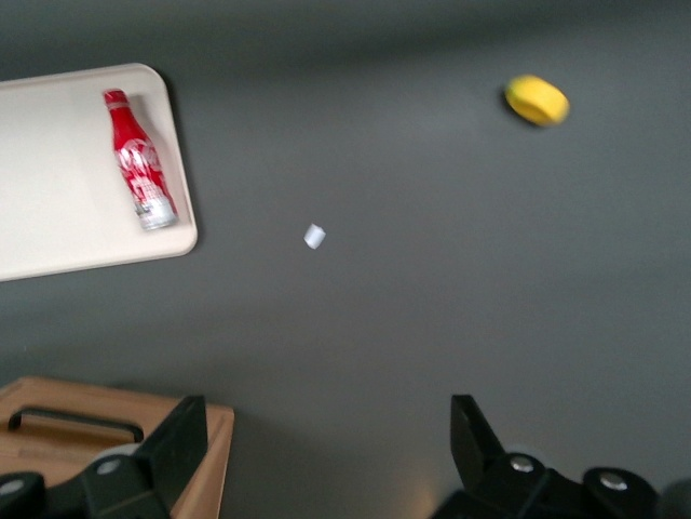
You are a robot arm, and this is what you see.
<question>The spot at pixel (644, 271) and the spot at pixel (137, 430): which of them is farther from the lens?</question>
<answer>The spot at pixel (644, 271)</answer>
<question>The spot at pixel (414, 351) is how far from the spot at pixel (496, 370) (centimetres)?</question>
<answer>14.5 cm</answer>
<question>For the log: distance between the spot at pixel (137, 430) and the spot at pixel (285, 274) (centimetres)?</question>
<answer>29.2 cm</answer>
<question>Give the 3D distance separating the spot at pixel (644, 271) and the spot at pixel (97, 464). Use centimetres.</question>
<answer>79.7 cm</answer>
